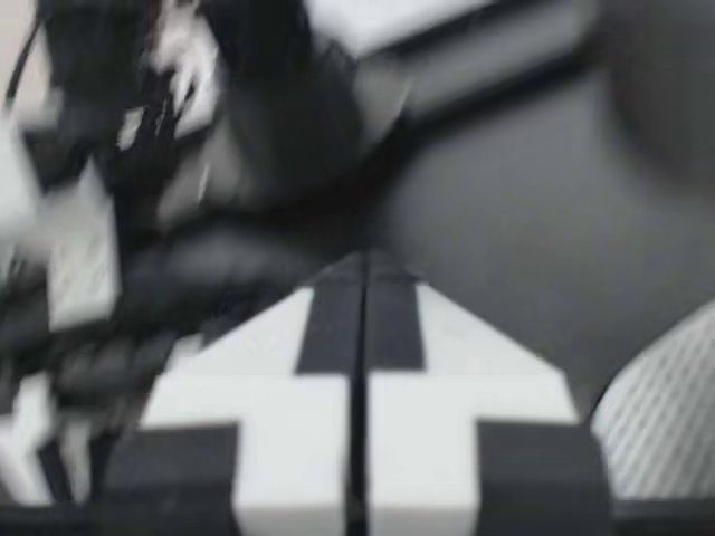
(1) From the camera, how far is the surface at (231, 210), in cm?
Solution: Close to 63.2 cm.
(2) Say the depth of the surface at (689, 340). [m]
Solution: Somewhere near 0.338 m.
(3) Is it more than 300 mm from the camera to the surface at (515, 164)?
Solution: yes
